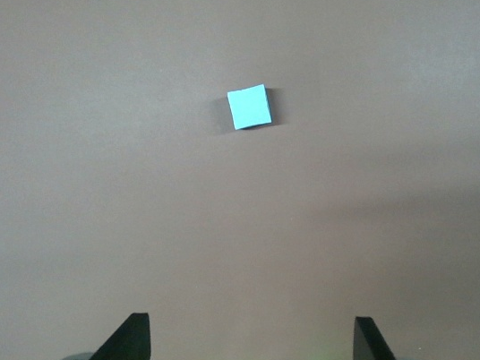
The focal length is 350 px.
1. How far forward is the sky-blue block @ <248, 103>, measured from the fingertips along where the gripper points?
400 mm more.
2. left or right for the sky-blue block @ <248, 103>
Looks like left.
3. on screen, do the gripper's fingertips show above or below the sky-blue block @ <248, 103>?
In the photo, the gripper's fingertips are below the sky-blue block @ <248, 103>.
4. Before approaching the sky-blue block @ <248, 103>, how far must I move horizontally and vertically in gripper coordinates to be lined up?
You'd move 31 mm left and 188 mm up.
